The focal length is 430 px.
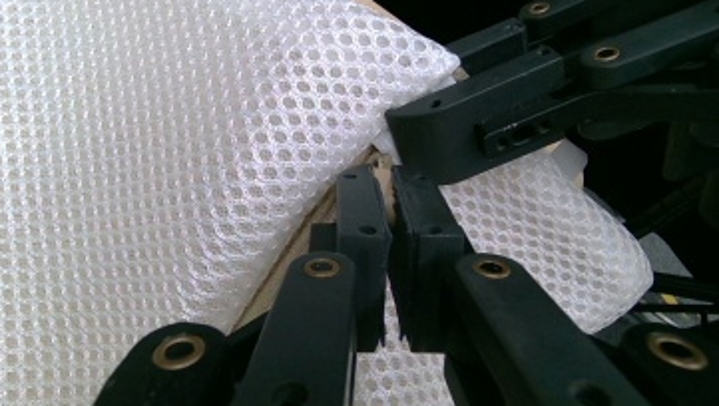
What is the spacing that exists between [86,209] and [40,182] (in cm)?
1.7

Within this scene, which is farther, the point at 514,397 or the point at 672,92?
the point at 672,92

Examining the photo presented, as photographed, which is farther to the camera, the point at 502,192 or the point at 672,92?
the point at 502,192

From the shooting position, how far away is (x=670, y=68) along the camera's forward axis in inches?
4.05

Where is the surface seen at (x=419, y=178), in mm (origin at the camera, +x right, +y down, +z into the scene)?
(14, -6, 103)

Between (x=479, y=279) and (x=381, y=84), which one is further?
(x=381, y=84)

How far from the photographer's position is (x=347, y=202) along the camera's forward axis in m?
0.091

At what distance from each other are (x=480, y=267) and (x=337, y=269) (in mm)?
24

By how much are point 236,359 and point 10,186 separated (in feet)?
0.347

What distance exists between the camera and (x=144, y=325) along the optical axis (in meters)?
0.119

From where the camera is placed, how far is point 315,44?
0.381 feet

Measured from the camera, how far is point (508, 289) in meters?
0.066

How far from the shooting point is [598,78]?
0.105 m

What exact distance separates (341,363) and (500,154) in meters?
0.077

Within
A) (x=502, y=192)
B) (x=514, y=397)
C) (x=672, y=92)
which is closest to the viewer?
(x=514, y=397)

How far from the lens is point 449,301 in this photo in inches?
3.03

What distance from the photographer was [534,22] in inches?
4.83

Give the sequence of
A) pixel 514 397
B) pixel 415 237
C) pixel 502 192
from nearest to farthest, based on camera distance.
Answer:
pixel 514 397, pixel 415 237, pixel 502 192

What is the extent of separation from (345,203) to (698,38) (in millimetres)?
90

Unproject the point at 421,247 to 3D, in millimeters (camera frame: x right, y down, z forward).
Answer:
(11, 8, 77)

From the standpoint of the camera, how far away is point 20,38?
14.1 centimetres

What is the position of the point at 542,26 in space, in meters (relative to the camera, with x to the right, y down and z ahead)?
(0.052, -0.050, 0.123)

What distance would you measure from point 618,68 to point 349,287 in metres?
0.083
